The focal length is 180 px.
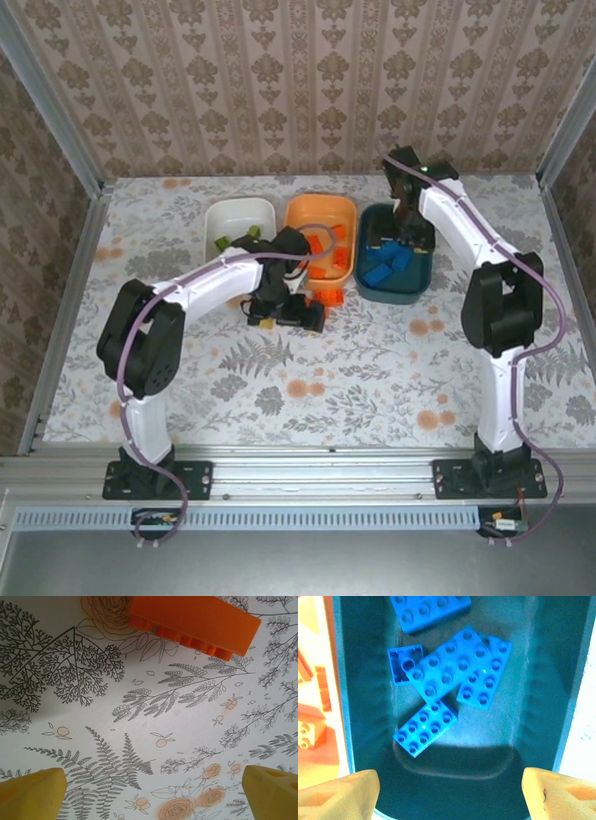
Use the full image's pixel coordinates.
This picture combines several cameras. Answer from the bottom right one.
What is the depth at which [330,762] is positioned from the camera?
0.21m

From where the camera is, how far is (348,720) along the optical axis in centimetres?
13.7

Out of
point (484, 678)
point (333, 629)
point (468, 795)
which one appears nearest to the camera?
point (333, 629)

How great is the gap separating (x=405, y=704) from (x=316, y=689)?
101 mm

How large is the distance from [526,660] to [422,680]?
0.10 meters

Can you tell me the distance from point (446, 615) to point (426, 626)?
0.02 m

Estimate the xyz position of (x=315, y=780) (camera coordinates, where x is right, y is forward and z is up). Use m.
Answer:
(-0.134, 0.182, -0.074)

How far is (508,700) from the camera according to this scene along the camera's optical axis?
0.616 feet

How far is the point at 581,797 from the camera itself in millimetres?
72

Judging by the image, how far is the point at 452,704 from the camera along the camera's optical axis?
0.628ft

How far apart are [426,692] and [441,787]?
0.11m

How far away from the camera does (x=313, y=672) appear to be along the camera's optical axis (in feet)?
0.64

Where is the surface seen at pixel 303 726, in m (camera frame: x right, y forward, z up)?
(-0.152, 0.188, -0.019)

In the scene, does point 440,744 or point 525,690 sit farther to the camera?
point 440,744

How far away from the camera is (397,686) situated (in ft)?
0.62

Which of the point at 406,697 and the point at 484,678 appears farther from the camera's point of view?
the point at 406,697

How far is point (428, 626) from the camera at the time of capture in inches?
6.68

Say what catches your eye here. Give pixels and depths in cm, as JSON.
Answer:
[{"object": "teal tub", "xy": [358, 717], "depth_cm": 14.7}]
